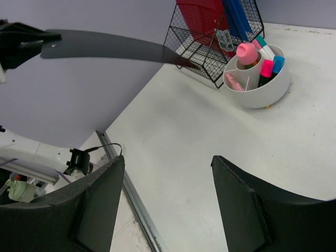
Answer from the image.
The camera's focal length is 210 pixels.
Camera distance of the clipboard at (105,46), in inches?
About 15.8in
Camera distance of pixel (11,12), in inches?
About 25.5in
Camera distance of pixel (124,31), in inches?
About 32.8in
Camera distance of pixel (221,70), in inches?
About 27.1in
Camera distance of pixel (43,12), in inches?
About 27.0in
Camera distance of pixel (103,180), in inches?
About 3.9in
